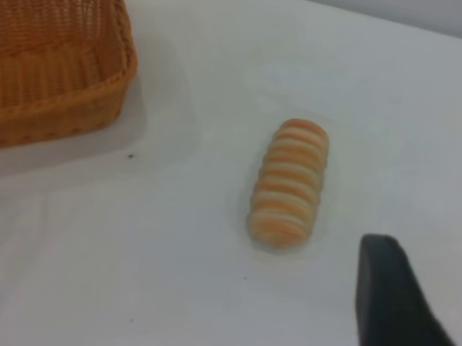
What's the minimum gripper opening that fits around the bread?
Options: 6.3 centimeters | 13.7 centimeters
6.3 centimeters
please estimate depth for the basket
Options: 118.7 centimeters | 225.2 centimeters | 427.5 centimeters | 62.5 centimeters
62.5 centimeters
